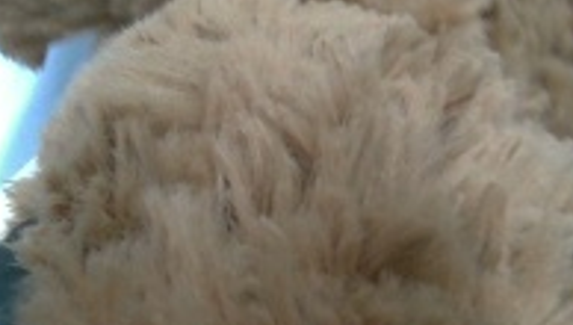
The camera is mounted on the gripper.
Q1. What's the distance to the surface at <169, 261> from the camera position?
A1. The surface at <169, 261> appears at a camera distance of 0.064 m.

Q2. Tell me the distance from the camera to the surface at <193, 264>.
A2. The range from the camera to the surface at <193, 264> is 0.064 m.

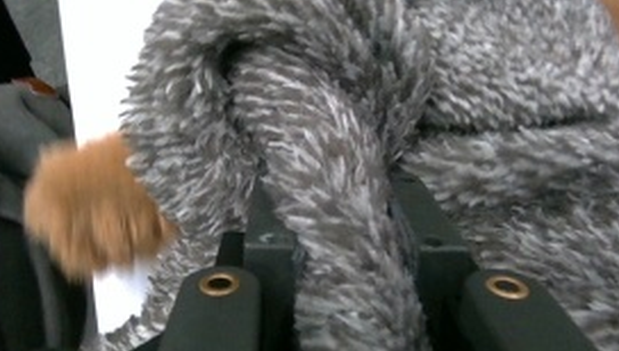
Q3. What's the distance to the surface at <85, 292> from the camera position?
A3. The surface at <85, 292> appears at a camera distance of 0.303 m.

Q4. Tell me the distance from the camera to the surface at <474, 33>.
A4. The range from the camera to the surface at <474, 33> is 0.132 m.

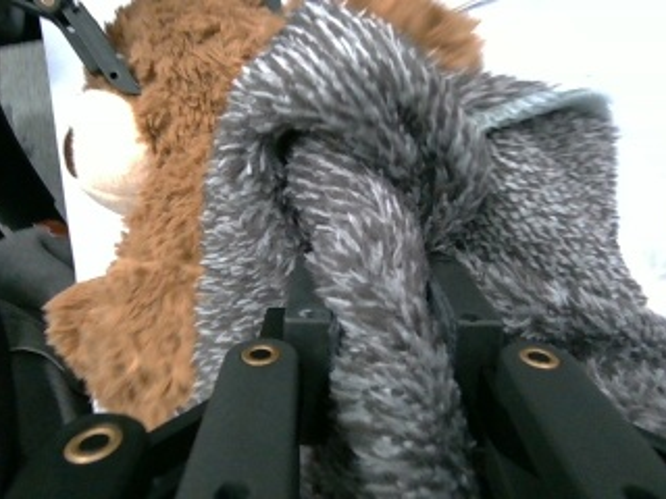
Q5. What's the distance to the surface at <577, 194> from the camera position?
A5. The surface at <577, 194> appears at a camera distance of 0.106 m.

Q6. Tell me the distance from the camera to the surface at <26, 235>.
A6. The range from the camera to the surface at <26, 235> is 0.378 m.

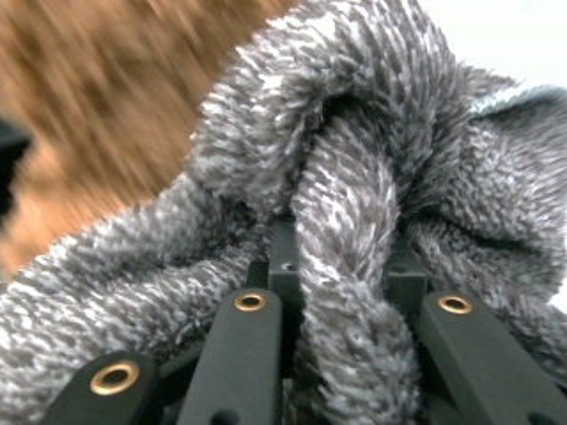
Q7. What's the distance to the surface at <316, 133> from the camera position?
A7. The surface at <316, 133> appears at a camera distance of 0.079 m.

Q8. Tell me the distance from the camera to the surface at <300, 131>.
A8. The range from the camera to the surface at <300, 131> is 0.077 m.

